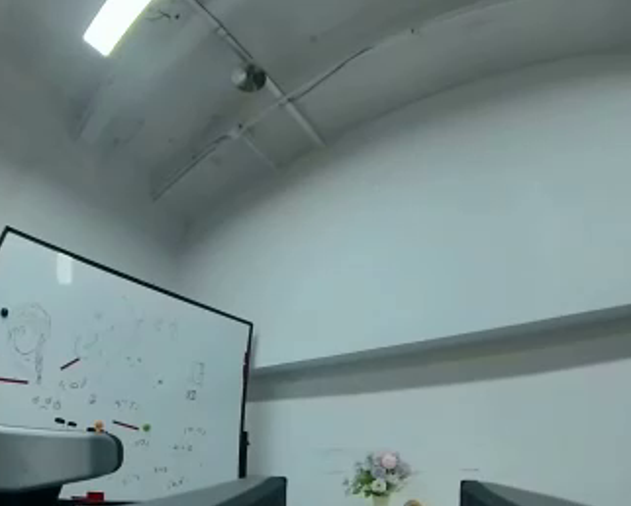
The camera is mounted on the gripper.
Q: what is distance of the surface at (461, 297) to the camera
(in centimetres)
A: ~97.2 cm.
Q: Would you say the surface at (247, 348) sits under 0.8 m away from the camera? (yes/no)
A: No.
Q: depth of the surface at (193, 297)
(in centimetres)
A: ~220.5 cm.
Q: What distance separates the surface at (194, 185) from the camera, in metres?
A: ~2.603 m.
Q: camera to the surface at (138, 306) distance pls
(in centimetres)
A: ~113.7 cm.
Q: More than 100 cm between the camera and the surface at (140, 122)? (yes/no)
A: Yes.
